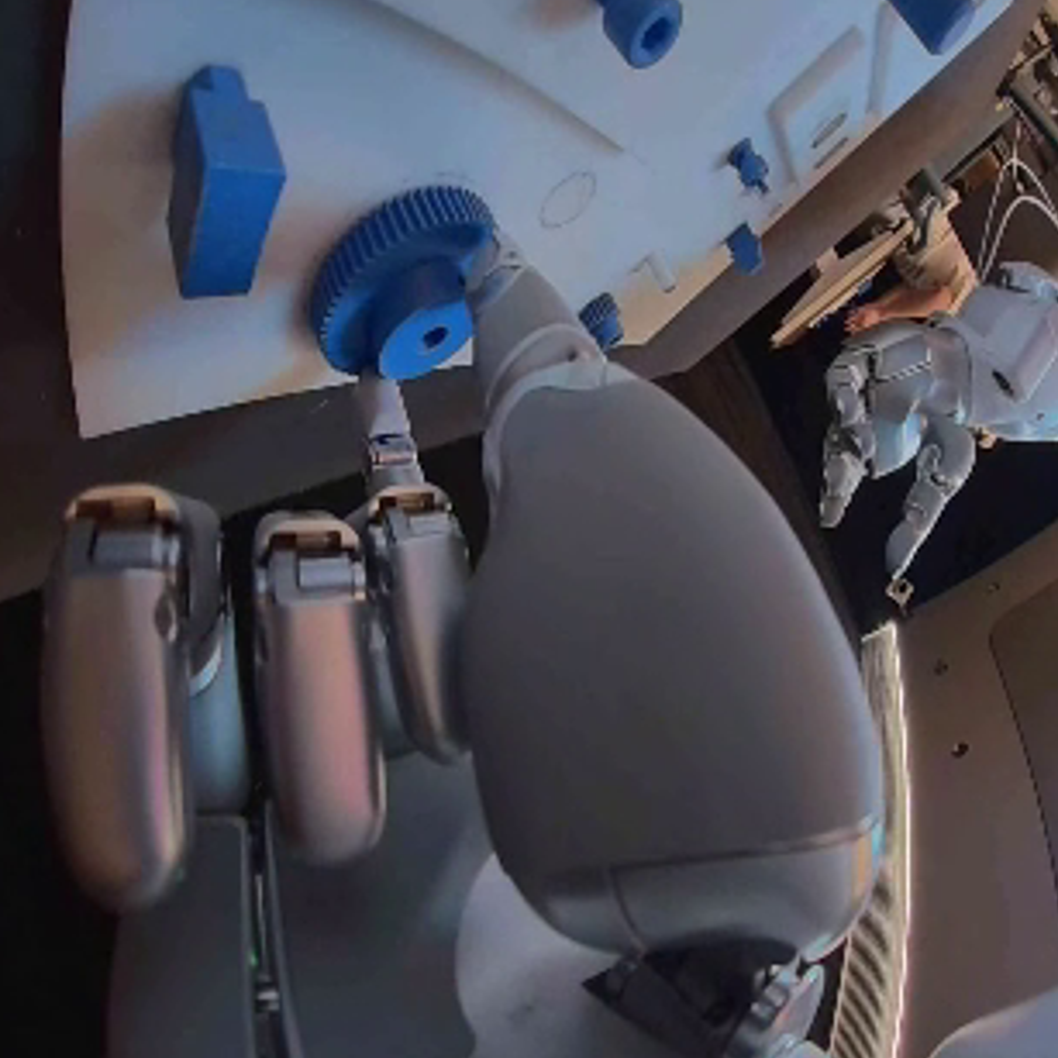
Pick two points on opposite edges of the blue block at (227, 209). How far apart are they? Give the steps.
Real size: about 3.3 cm
Edge pixels: (227, 67), (227, 294)
Size in the image = 294 - 67 = 227 px
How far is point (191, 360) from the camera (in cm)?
11.4
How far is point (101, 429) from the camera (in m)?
0.110
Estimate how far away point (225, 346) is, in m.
0.118
